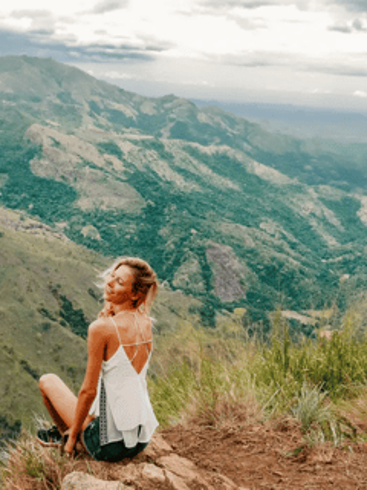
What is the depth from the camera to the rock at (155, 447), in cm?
516.0
